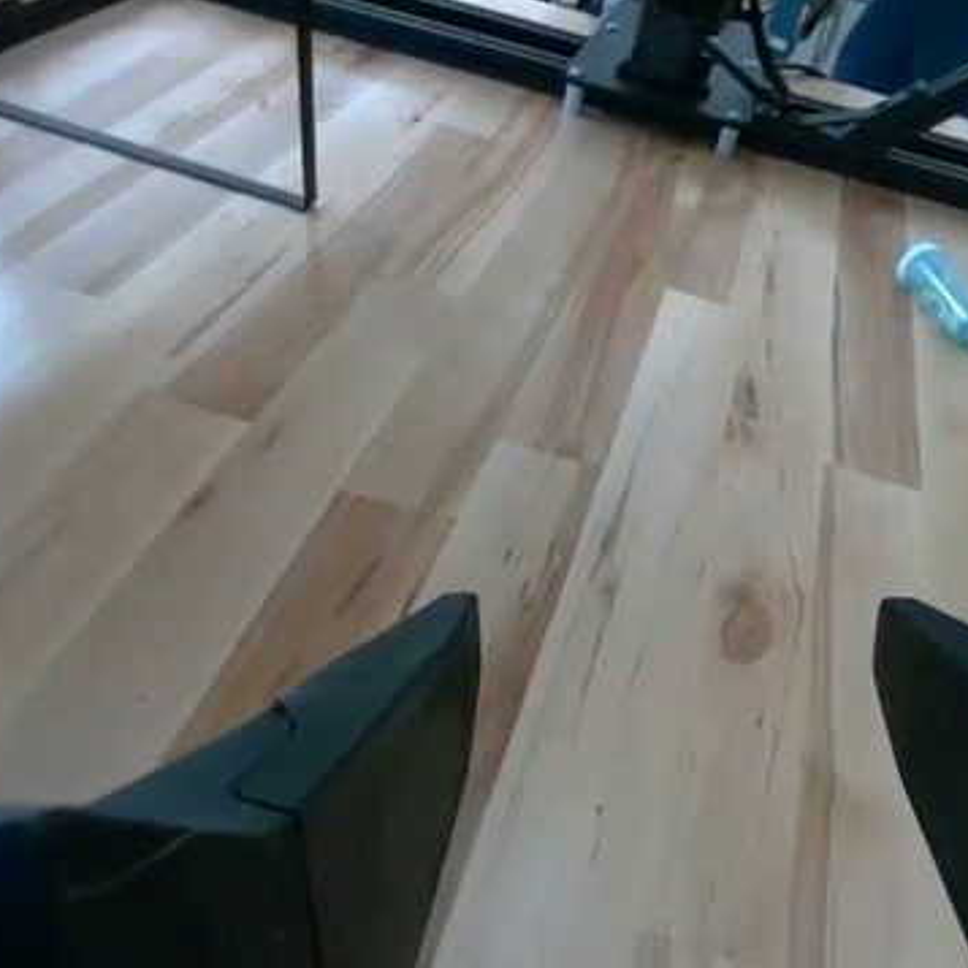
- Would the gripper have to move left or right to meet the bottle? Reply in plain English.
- From what I can see, right.
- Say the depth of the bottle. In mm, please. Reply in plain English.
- Around 484 mm.
